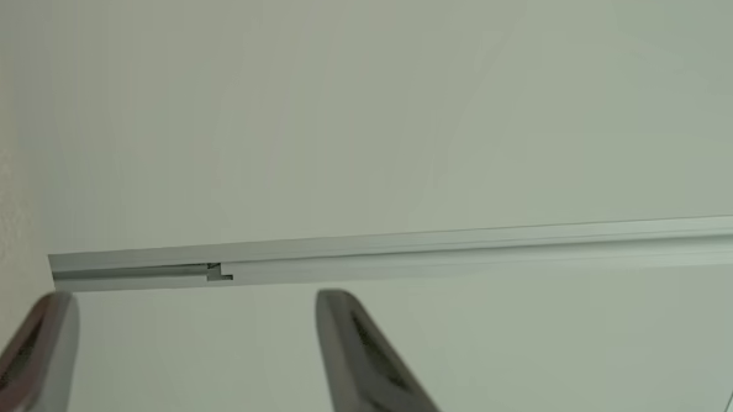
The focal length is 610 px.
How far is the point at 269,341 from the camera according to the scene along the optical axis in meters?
0.802

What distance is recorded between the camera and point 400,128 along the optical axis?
69.2cm

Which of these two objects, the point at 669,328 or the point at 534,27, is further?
the point at 669,328

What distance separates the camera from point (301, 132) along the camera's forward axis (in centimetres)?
67.6

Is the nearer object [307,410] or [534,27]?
[534,27]

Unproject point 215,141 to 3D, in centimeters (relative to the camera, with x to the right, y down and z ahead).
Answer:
(-16.4, -7.1, 66.2)

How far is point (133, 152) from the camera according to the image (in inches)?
25.57

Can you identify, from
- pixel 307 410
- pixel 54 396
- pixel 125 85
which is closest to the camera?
pixel 54 396

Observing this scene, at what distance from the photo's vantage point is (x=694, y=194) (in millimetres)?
771

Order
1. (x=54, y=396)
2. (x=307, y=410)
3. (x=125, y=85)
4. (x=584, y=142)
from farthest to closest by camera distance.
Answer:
(x=307, y=410) > (x=584, y=142) > (x=125, y=85) > (x=54, y=396)

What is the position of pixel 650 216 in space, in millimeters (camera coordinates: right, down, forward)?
(307, 13, 773)

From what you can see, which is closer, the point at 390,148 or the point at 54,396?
the point at 54,396

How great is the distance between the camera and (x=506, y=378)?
856 millimetres

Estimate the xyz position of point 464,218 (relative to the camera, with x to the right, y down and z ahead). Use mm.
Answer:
(107, 16, 753)

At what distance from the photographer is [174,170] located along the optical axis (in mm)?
668

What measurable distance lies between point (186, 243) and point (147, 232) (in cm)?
4.9

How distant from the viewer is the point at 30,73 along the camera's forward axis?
588 millimetres

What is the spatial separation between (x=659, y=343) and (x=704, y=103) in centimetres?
30.6

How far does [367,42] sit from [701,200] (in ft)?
1.361

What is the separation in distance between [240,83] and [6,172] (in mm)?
345

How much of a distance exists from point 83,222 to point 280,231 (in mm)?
236

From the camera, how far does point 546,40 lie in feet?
2.211

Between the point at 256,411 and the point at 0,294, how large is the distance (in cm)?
61.2
